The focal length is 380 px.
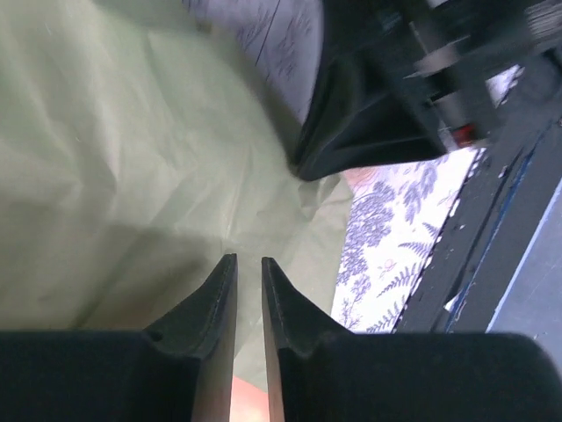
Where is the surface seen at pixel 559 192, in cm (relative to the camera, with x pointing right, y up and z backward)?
(27.3, 1.8, -38.6)

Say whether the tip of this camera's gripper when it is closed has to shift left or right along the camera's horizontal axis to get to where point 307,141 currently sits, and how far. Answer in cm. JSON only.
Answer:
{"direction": "right", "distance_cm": 2.6}

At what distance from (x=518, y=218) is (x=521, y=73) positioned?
0.425ft

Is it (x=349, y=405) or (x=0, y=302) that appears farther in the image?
(x=0, y=302)

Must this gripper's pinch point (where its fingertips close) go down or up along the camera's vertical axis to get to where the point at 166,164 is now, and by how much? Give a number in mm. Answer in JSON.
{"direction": "up", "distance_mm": 44}

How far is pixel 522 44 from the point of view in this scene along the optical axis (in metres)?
0.129

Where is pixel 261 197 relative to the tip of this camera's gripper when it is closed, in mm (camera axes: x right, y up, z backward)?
(0, 28, -79)

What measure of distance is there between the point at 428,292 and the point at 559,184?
0.592ft

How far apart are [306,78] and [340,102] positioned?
2.68 inches

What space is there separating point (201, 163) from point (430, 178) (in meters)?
0.185

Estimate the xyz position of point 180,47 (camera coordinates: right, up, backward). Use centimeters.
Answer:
(-5.1, 8.2, -18.6)

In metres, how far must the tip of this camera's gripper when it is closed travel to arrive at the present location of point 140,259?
0.081

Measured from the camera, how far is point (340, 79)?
162 mm

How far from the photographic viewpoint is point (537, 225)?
38.1 cm

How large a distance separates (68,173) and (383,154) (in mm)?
158

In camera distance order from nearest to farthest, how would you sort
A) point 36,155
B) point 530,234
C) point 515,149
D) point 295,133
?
point 36,155, point 295,133, point 515,149, point 530,234

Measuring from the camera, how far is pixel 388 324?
316 mm

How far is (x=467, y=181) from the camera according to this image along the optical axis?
0.321 metres

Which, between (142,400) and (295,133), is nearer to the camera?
(142,400)

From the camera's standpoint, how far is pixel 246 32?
0.205m

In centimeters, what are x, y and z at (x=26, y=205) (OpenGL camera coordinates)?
(-11.9, 0.3, -16.7)

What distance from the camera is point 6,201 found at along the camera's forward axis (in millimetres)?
164

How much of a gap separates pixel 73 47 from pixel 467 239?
0.324m

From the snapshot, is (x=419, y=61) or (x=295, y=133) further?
(x=295, y=133)

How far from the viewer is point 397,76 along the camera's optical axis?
0.132 metres

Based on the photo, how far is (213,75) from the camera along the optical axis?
0.644ft

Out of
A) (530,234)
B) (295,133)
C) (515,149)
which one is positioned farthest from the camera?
(530,234)
